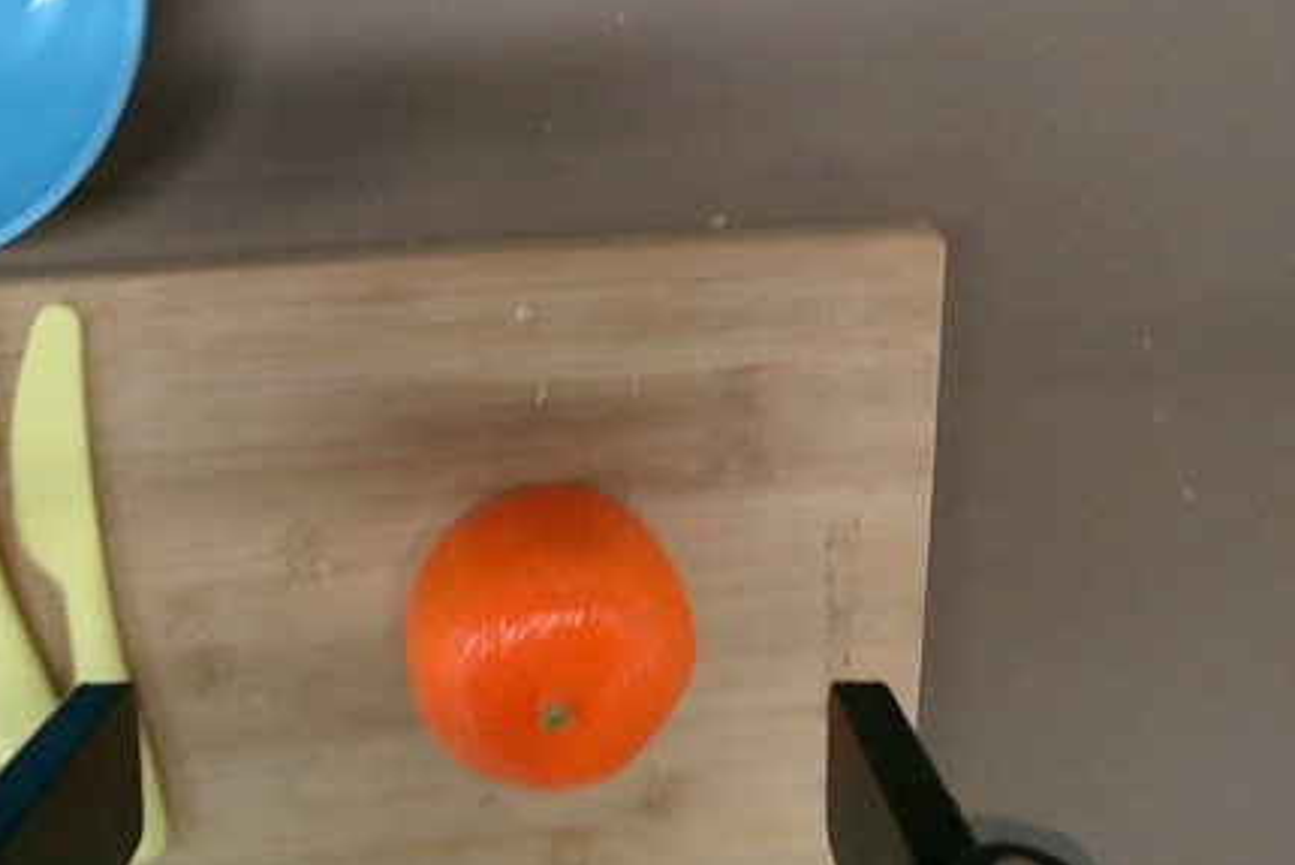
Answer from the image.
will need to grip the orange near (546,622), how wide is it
0.071 m
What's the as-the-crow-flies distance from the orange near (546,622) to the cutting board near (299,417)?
0.088 m
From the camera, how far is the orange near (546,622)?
0.276 m
